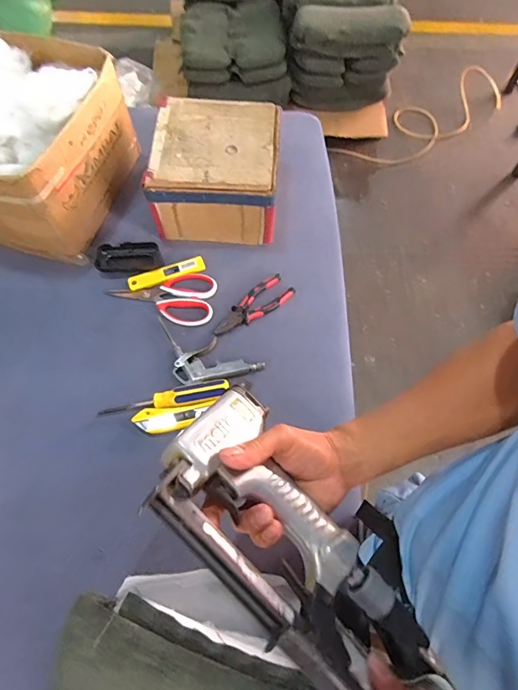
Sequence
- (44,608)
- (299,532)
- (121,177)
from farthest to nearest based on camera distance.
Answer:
(121,177) > (44,608) > (299,532)

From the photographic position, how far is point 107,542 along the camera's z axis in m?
0.56

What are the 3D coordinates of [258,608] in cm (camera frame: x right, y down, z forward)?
(-0.1, 18.6, 28.7)

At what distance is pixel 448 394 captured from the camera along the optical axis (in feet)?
1.16

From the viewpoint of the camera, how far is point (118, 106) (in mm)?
716

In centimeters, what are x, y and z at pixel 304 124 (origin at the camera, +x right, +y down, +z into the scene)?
(9.5, -46.0, 85.2)

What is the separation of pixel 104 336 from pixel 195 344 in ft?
0.50

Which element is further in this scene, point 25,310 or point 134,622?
point 25,310

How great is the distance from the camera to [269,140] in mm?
697

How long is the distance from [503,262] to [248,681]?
1.78 metres

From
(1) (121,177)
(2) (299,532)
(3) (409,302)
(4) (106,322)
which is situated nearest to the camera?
(2) (299,532)

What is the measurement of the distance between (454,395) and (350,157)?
178.9 centimetres

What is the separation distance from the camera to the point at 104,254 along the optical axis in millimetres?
717

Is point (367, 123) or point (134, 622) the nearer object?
point (134, 622)

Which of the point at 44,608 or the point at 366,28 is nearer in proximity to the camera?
the point at 44,608

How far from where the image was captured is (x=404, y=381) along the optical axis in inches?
54.47

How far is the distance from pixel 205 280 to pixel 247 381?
197 millimetres

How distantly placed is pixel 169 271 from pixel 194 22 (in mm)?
1662

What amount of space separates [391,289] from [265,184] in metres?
1.06

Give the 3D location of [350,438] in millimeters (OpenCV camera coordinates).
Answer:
(80, 82, 360)

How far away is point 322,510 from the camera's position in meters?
0.34

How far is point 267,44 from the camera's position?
5.805 ft

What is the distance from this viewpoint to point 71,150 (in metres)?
0.62
